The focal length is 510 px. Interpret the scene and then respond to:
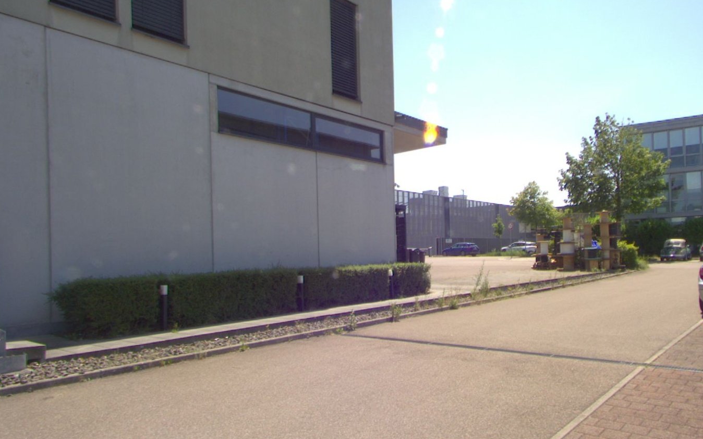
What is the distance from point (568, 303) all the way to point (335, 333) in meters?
6.66

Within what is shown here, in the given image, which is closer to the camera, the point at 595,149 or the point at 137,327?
the point at 137,327

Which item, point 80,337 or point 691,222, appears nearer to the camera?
point 80,337

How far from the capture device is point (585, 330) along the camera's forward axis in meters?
8.31

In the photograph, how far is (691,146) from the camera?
40.6 m

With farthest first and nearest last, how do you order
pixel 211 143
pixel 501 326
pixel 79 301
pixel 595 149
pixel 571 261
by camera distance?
pixel 595 149 > pixel 571 261 > pixel 211 143 > pixel 501 326 > pixel 79 301

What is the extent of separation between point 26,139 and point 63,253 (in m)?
1.81

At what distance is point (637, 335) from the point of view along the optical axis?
7.66 meters

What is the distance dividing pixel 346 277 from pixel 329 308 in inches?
32.8

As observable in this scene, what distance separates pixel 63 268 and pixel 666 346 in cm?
947

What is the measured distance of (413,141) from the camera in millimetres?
17131

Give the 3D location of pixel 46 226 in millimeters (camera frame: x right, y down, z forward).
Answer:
(-4882, 128, 8836)

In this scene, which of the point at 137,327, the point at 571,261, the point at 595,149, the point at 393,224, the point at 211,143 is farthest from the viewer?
the point at 595,149

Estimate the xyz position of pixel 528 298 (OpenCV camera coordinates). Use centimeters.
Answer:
(517, 220, 1440)

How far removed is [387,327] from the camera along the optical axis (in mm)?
9797

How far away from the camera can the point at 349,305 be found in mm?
11869

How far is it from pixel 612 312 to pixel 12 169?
11354 millimetres

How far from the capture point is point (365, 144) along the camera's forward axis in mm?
15617

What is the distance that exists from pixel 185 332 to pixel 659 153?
122 feet

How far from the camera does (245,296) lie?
9.91 m

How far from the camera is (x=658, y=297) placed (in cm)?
1307

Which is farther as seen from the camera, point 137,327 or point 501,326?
point 501,326

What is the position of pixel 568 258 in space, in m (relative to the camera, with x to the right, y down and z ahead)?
(11.07, 1.90, 25.07)
